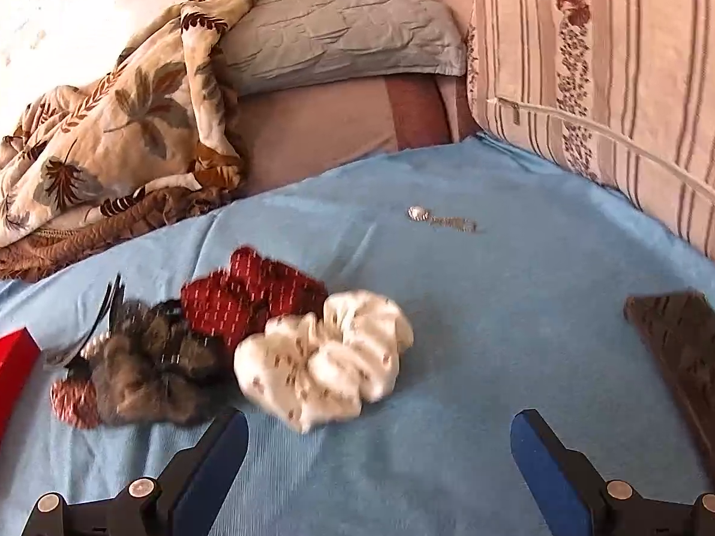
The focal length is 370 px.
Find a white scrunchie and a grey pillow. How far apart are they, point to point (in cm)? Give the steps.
White scrunchie: pixel (310, 370), depth ≈ 18.7 cm
Grey pillow: pixel (366, 24), depth ≈ 43.7 cm
Difference across the image ≈ 46.6 cm
Depth difference = 43.7 - 18.7 = 25.0 cm
Total distance = √(difference across the image² + depth difference²) = √(46.6² + 25.0²) = 52.9 cm
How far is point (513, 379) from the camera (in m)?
0.194
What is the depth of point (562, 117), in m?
0.350
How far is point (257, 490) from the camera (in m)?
0.161
